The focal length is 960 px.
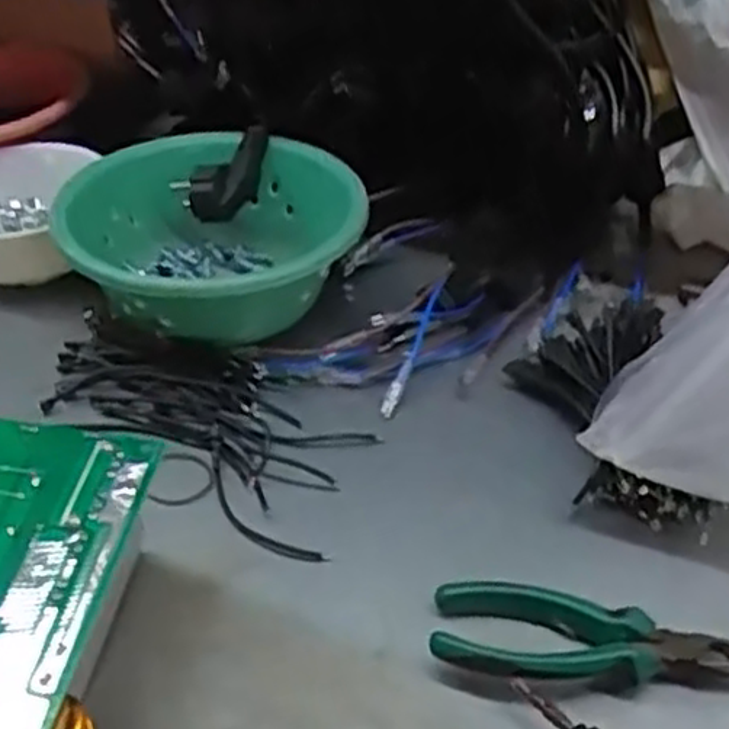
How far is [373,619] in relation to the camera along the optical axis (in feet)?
1.40

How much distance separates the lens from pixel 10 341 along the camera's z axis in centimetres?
58.4

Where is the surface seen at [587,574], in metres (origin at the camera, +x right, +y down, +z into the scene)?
(0.103, 0.099, 0.451)

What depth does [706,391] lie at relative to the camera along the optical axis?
0.40 m

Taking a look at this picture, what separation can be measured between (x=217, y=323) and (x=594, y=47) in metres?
0.34

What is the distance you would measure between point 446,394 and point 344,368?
0.06 meters

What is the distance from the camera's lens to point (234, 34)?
0.70 meters

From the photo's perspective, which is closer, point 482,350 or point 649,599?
point 649,599

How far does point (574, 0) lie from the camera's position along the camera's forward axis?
710 mm

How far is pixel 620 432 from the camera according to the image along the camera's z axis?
1.410 feet

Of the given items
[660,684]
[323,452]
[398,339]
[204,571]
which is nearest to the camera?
[660,684]

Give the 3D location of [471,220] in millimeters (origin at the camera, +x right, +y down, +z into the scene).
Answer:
(68, -92, 659)

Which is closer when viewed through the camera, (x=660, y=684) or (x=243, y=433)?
(x=660, y=684)

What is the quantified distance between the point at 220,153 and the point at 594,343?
272mm

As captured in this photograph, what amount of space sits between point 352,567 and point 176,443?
4.87 inches

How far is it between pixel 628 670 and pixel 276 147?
1.274 ft

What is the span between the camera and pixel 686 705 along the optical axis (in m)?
0.40

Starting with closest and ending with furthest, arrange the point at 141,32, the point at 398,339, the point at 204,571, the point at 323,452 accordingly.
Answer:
the point at 204,571, the point at 323,452, the point at 398,339, the point at 141,32

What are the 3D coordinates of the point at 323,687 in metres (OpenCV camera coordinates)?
(-0.017, 0.137, 0.394)

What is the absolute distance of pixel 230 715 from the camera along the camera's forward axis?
14.92 inches

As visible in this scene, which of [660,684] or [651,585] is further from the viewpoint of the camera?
[651,585]

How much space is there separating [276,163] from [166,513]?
0.26 meters

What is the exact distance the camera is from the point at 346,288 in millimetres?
650
